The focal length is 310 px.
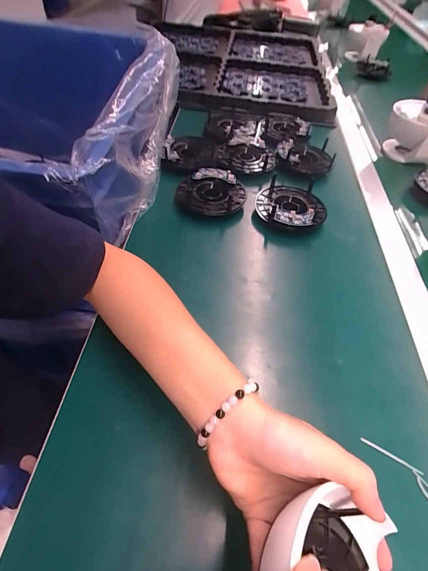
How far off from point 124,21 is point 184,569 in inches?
29.46

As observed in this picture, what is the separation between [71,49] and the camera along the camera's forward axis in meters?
0.618

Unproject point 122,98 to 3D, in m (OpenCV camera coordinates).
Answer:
(-0.116, -0.237, 0.399)

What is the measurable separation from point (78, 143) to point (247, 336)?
0.268 metres

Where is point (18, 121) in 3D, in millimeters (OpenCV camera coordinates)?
(-442, -372, 712)

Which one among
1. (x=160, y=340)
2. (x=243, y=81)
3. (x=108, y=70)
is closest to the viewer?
(x=160, y=340)

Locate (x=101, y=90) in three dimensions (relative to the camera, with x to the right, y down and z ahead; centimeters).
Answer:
(-22.4, -38.9, 62.8)

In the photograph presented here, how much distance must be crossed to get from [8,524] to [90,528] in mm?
135

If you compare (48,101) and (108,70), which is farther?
(48,101)

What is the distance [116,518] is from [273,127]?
648 mm

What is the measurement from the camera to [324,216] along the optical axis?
44.9cm

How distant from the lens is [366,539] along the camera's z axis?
0.198m

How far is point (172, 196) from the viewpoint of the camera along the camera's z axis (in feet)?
1.556

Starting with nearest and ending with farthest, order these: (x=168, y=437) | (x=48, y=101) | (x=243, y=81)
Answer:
(x=168, y=437) → (x=48, y=101) → (x=243, y=81)

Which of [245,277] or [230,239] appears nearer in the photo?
[245,277]

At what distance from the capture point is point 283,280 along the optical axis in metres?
0.381

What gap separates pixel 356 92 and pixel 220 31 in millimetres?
514

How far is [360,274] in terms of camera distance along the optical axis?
389 millimetres

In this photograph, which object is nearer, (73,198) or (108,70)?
(73,198)

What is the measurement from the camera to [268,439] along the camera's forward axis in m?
0.180

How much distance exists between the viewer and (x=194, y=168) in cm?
49.3

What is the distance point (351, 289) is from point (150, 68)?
432 millimetres

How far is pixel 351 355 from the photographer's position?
1.066 feet
